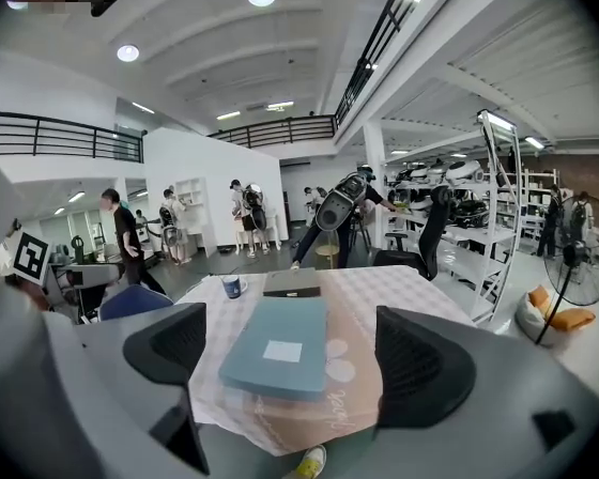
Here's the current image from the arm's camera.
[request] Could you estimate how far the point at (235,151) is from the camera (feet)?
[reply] Looks like 9.1ft.
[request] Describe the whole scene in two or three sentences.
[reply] A wide-angle view looks over a cloth-covered table in a large, bright indoor space with white walls and an upper level behind black railings. Several people stand or walk in the background, some wearing bulky equipment on their backs. Metal shelves loaded with gear stand on the right, near a fan and a beanbag with orange cushions.
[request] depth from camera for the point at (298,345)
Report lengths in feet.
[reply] The depth is 1.2ft.
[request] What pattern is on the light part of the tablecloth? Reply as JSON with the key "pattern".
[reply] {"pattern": "checked"}
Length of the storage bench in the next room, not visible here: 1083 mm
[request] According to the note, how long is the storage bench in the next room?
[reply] 1083 mm
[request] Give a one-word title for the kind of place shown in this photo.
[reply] Workshop
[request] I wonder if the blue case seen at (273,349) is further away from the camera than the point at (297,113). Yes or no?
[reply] no
